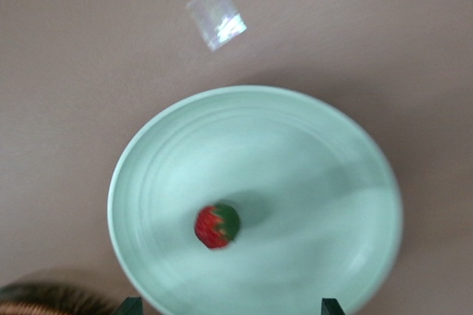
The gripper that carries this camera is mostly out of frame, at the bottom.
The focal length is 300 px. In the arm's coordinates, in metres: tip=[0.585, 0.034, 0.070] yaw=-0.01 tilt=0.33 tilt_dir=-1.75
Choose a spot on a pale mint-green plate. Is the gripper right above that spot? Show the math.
Pale mint-green plate: at (309, 183)
Where the gripper would land: (243, 233)
Error right in the picture ≈ 0.048 m
Error up in the picture ≈ 0.041 m
Picture right, in the arm's axes = (cos(yaw), sin(yaw)) = (cos(-0.01), sin(-0.01)) = (1.000, -0.010)
Picture up, in the arm's axes = (-sin(yaw), cos(yaw)) = (0.010, 1.000)
Move = error right × picture right + error up × picture up = 0.048 × (1.000, -0.010) + 0.041 × (0.010, 1.000) = (0.048, 0.041) m
Goal = tip + move = (0.585, 0.034) + (0.048, 0.041) = (0.633, 0.075) m
Distance to move = √(0.048² + 0.041²) = 0.063 m
Lined up (within 0.02 m)? 0.063 ≥ 0.02, so no
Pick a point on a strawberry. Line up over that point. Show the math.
Strawberry: at (217, 224)
Where the gripper would land: (243, 233)
Error right in the picture ≈ -0.015 m
Error up in the picture ≈ 0.022 m
Picture right, in the arm's axes = (cos(yaw), sin(yaw)) = (cos(-0.01), sin(-0.01)) = (1.000, -0.010)
Picture up, in the arm's axes = (-sin(yaw), cos(yaw)) = (0.010, 1.000)
Move = error right × picture right + error up × picture up = -0.015 × (1.000, -0.010) + 0.022 × (0.010, 1.000) = (-0.015, 0.022) m
Goal = tip + move = (0.585, 0.034) + (-0.015, 0.022) = (0.570, 0.056) m
Distance to move = √((-0.015)² + 0.022²) = 0.027 m
Lined up before the move (within 0.02 m)? 0.027 ≥ 0.02, so no
